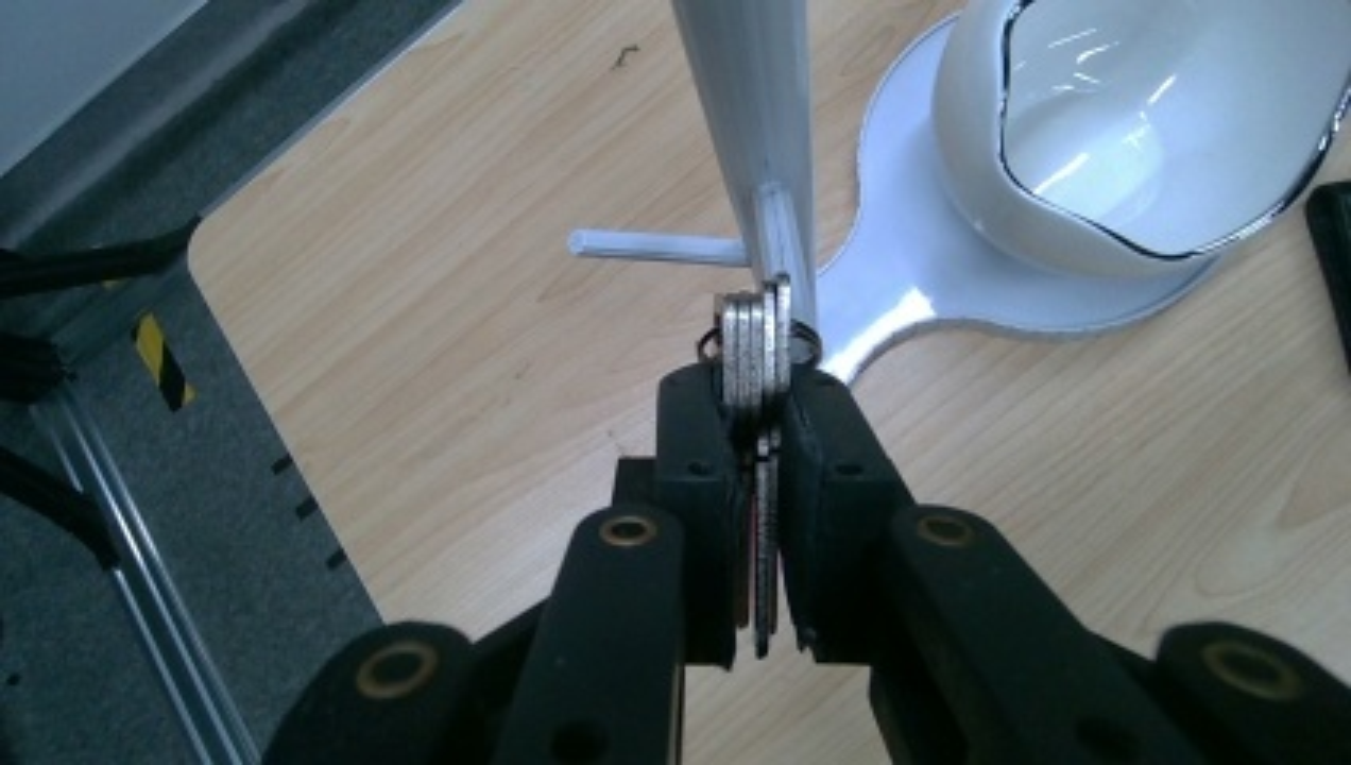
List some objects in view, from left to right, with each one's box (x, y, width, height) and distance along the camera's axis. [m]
black plastic object: [0, 217, 201, 83], 1.030 m
black plastic object: [0, 446, 118, 121], 1.053 m
black plastic object: [0, 332, 70, 73], 1.163 m
white saucer: [816, 19, 398, 363], 0.315 m
white ceramic cup: [934, 0, 417, 277], 0.304 m

